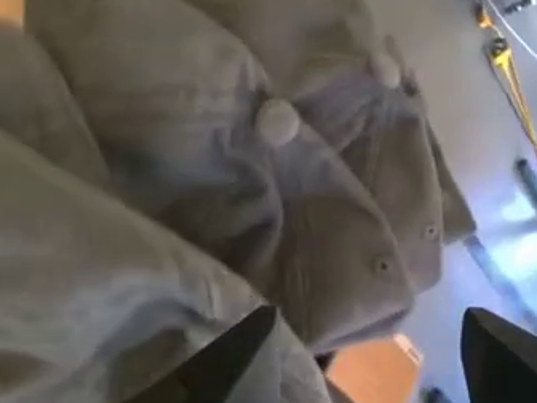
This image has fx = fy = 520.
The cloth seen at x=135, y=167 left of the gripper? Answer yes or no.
Yes
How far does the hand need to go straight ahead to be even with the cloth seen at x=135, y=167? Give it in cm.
9.2 centimeters
